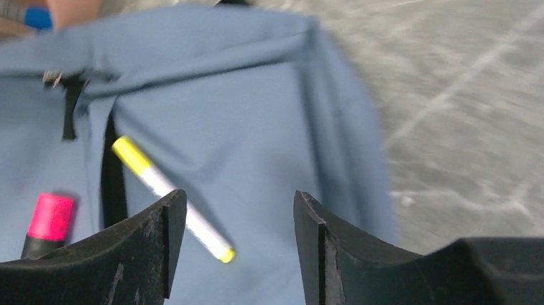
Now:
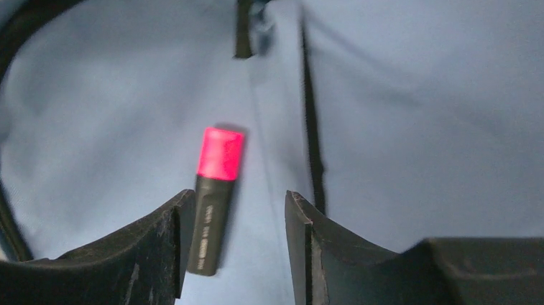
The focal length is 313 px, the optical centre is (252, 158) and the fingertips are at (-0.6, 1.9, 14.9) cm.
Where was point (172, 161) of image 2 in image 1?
[6, 223]
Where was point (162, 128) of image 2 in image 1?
[0, 194]
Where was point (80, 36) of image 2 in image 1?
out of view
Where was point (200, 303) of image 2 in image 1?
out of view
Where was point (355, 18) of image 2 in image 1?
[157, 116]
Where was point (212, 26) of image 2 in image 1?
[44, 115]
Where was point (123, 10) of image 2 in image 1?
out of view
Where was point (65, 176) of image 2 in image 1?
out of view
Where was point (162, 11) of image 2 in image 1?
[3, 101]
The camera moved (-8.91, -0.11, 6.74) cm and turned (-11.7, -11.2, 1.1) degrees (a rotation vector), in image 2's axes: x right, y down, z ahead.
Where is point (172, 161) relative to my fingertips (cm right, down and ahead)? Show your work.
In image 1: (6, 223)
Lens distortion: small
Corrected for the turn = (6, 223) rotated by (11.7, 11.2, -1.1) degrees = (97, 158)
Disparity in x = 97 - 172 = -75 px
Pixels from centre = 97 - 252 = -155 px
Depth = (focal length * move right - pixels from centre * move ahead) / disparity = (313 * (-8.91) - (-155) * 6.74) / (-75) = (-2788.83 - (-1044.7)) / (-75) = -1744.13 / (-75) = 23.3 cm
Right of the camera = (x - centre x) * depth / focal length = (172 - 252) * 23.3 / 313 = -6.0 cm
Down from the camera = (y - centre y) * depth / focal length = (161 - 158) * 23.3 / 313 = 0.2 cm
From the fingertips = (right, down, depth) - fingertips = (-6.0, 0.2, 23.3) - (-0.6, 1.9, 14.9) = (-5.4, -1.7, 8.4) cm
Between the fingers? no
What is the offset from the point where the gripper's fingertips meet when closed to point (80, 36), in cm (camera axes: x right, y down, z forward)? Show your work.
In image 1: out of view, so can't triangulate
Estimated depth ~ 18.4 cm
Right of the camera = (x - centre x) * depth / focal length = (80 - 252) * 18.4 / 313 = -10.1 cm
Down from the camera = (y - centre y) * depth / focal length = (36 - 158) * 18.4 / 313 = -7.2 cm
From the fingertips = (right, down, depth) - fingertips = (-10.1, -7.2, 18.4) - (-0.6, 1.9, 14.9) = (-9.5, -9.1, 3.5) cm
Between the fingers? no
